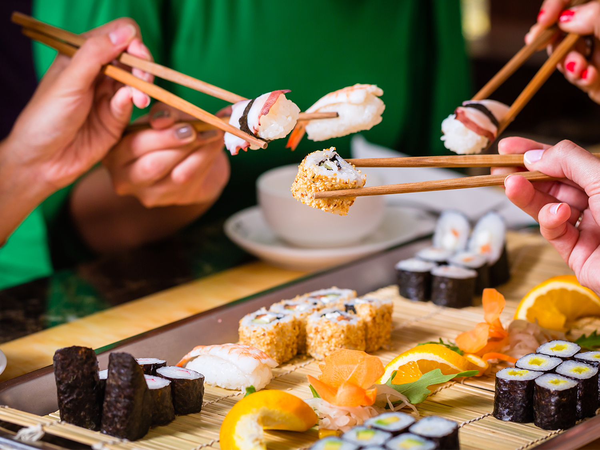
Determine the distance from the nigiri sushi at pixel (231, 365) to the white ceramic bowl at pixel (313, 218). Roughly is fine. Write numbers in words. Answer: twenty-three centimetres
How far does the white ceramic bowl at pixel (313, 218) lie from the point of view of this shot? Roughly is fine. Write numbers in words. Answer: seventy-eight centimetres
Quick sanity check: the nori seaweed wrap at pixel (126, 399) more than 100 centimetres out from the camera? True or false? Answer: false
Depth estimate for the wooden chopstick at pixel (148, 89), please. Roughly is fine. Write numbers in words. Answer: sixty centimetres
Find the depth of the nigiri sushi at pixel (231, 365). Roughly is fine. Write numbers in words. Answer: fifty-eight centimetres
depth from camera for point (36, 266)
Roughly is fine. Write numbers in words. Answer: eighty-seven centimetres
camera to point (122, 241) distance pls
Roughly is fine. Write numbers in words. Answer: ninety-one centimetres
